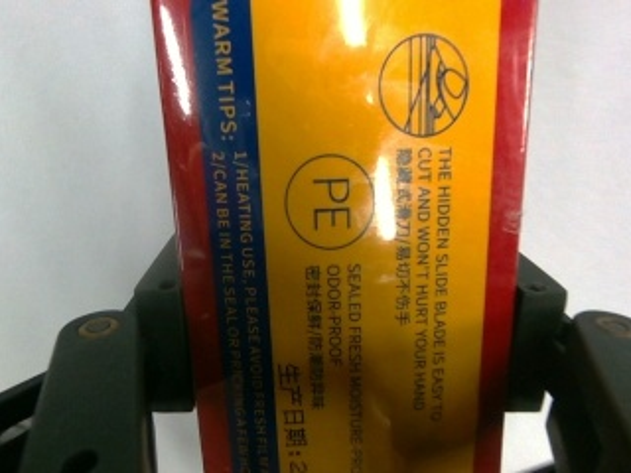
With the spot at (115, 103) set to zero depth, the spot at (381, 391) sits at -0.070 m.
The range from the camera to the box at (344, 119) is 0.064 m.
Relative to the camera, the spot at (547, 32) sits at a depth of 0.150 m.
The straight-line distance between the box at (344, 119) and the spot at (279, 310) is 0.032 m.
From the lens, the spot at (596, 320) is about 0.072 m away.
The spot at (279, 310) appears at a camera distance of 0.071 m.
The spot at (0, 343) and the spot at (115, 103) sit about 0.108 m from each other.
